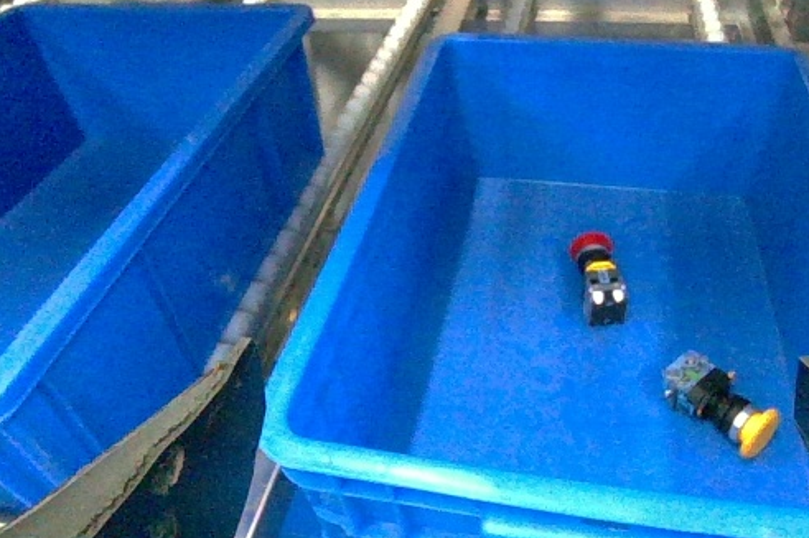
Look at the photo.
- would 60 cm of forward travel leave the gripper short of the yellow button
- No.
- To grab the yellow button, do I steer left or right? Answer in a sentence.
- From the hand's current position, the yellow button is to the right.
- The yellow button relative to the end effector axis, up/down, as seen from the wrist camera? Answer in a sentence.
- Aligning the fingers with the yellow button, as seen in the wrist camera, takes a vertical move of 26.7 cm down.
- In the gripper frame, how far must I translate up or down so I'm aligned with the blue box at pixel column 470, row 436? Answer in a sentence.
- For the arm to point straight at the blue box at pixel column 470, row 436, its up/down shift in the gripper's own frame is 30.1 cm down.
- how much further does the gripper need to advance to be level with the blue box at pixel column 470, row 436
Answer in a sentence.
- The fingertips would come level with the blue box at pixel column 470, row 436 after a forward move of 26.0 cm.
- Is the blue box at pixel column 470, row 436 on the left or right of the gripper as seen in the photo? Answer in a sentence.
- Relative to the end effector, the blue box at pixel column 470, row 436 falls on the left.
